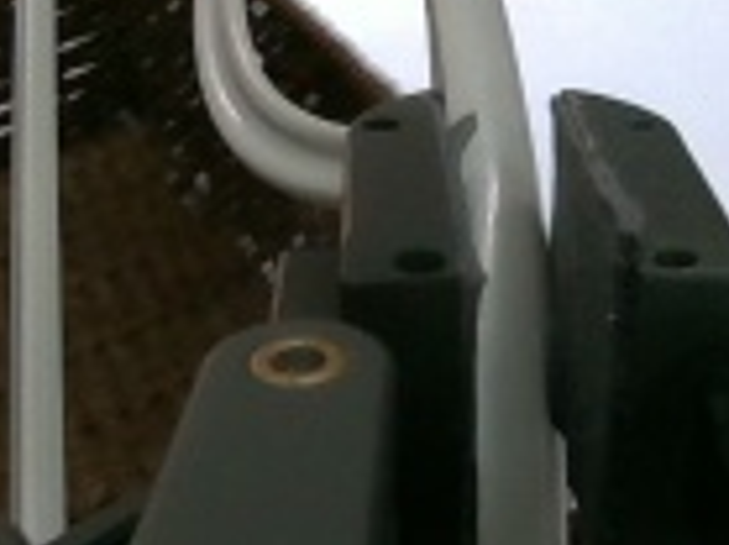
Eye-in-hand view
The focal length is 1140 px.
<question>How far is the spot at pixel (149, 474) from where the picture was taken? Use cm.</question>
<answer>About 33.4 centimeters.</answer>
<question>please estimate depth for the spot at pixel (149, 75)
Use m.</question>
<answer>Maybe 0.412 meters.</answer>
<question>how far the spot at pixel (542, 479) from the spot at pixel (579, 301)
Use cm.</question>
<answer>Around 1.6 centimeters, point to point.</answer>
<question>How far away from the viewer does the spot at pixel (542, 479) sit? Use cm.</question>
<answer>10.0 centimeters or so.</answer>
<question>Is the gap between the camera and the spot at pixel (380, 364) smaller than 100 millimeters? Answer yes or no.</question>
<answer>Yes.</answer>
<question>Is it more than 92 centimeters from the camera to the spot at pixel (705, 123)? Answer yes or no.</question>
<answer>No.</answer>
